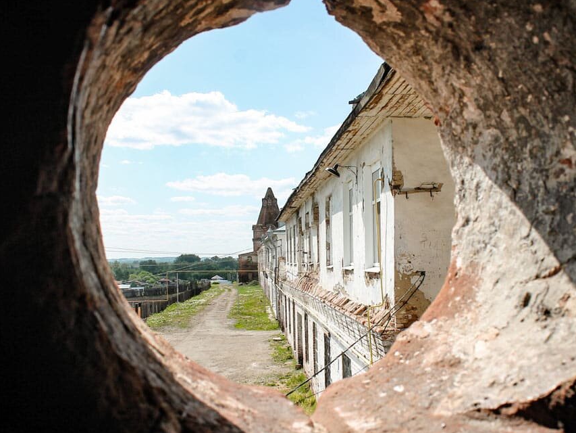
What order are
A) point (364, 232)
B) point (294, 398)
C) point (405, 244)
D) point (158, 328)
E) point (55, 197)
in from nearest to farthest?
point (55, 197), point (405, 244), point (364, 232), point (294, 398), point (158, 328)

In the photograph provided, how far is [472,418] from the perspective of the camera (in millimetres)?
1555

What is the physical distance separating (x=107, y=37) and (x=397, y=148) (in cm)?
566

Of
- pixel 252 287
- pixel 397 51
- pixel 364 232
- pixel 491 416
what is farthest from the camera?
pixel 252 287

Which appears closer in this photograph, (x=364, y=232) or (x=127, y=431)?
(x=127, y=431)

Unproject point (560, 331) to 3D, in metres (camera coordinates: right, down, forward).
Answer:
(0.90, 0.38, 1.58)

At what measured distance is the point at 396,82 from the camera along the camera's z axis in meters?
5.14

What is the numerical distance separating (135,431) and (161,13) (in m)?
1.12

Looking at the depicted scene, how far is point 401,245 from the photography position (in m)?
6.44

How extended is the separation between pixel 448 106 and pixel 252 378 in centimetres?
1330

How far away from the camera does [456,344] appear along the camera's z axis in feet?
6.29

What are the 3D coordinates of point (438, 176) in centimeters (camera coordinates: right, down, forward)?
(202, -53, 655)

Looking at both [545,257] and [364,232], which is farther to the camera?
[364,232]

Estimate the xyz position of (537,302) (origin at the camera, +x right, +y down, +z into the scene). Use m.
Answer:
(0.89, 0.31, 1.70)

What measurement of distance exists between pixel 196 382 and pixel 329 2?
147cm

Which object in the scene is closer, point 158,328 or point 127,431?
point 127,431

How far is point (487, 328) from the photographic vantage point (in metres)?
1.84

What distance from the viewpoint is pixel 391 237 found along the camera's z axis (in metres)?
6.53

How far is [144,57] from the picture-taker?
1.62m

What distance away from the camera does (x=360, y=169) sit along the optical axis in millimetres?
8173

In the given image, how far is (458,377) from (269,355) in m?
17.1

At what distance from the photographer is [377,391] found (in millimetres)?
1900

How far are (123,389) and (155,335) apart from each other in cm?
63
